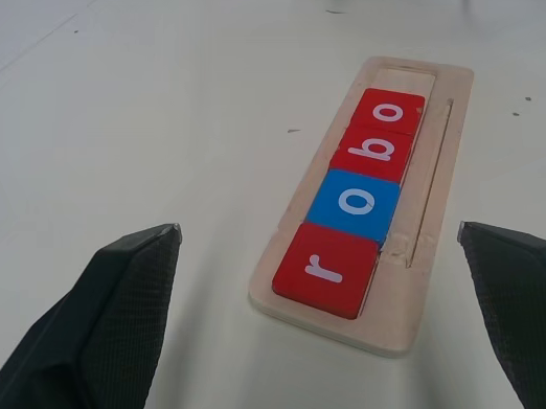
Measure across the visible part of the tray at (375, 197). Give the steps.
Physical size ≈ 5.6 cm
Edges: (304, 177), (442, 217)
Size in pixels = √((442 − 304)² + (217 − 177)²) = 144 px
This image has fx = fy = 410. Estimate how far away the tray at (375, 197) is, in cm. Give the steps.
Depth = focal length × physical size / size in pixels = 410 × 5.6 / 144 = 15.9 cm
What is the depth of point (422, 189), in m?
0.161
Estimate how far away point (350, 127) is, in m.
0.183
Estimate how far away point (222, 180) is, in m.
0.182
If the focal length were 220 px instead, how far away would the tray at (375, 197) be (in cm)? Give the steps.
Depth = focal length × physical size / size in pixels = 220 × 5.6 / 144 = 8.6 cm
